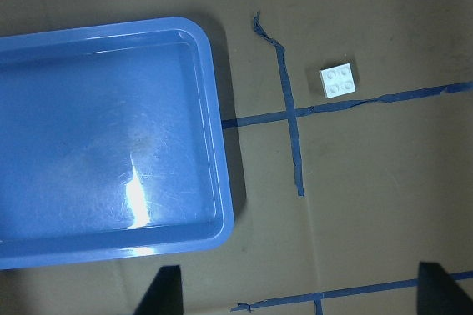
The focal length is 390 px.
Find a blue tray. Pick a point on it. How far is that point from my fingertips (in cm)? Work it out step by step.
Where the fingertips would meet: at (298, 274), depth ≈ 16.0 cm
Blue tray: at (113, 173), depth ≈ 46.5 cm
Ahead = object depth - fingertip depth = 46.5 - 16.0 = 30.5 cm
Right of the fingertips ≈ -20.2 cm
Down from the fingertips ≈ -0.7 cm
Distance = sqrt(ahead^2 + right^2 + down^2) = sqrt(30.5^2 + (-20.2)^2 + (-0.7)^2) = 36.6 cm
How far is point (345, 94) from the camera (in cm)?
44.4
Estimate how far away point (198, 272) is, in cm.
49.0
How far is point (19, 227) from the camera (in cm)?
48.1
